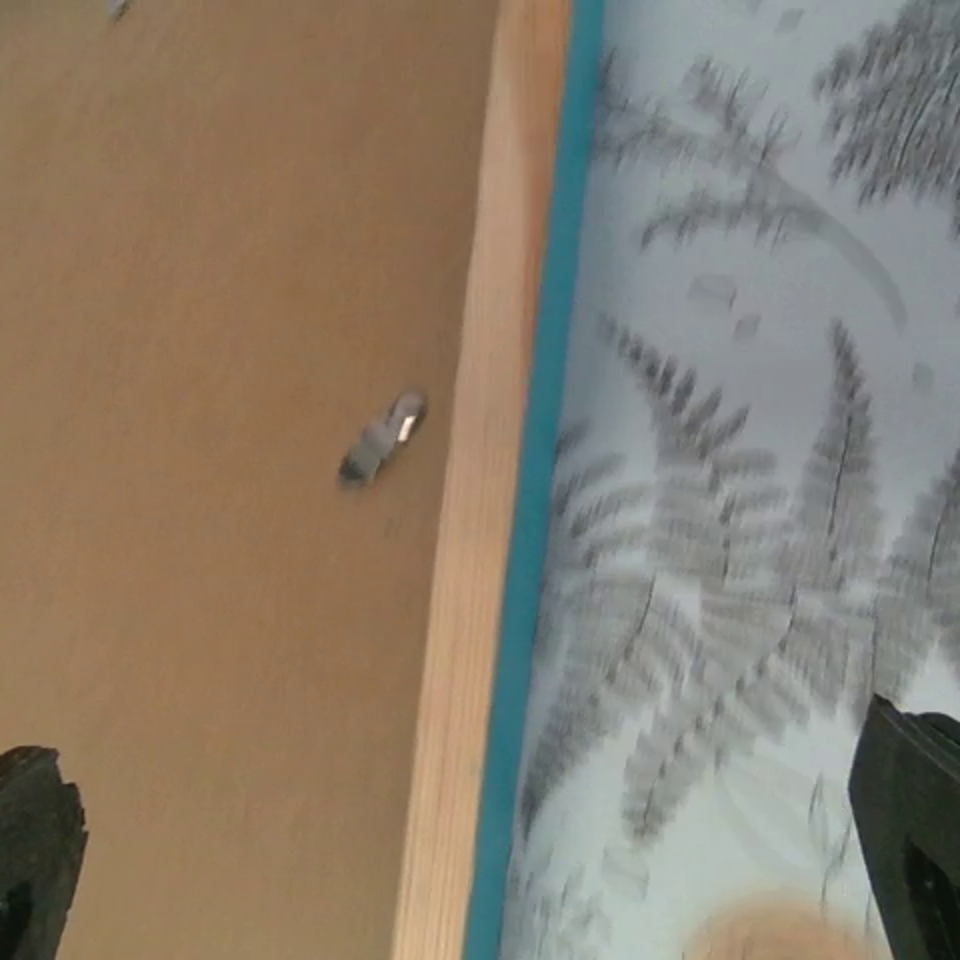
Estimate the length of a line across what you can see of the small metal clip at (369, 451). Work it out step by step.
Real span ≈ 2.7 cm
Opposite edges: (339, 482), (423, 398)
Span in the image = √((423 - 339)² + (482 - 398)²) = 119 px
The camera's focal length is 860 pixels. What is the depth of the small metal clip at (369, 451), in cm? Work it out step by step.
Distance from the camera = focal length · real span / span in the image = 860 · 2.7 / 119 = 19.5 cm
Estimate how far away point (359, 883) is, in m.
0.182
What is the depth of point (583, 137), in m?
0.173
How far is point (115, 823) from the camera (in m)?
0.212
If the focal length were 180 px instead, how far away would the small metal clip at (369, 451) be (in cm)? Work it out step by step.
Distance from the camera = focal length · real span / span in the image = 180 · 2.7 / 119 = 4.1 cm
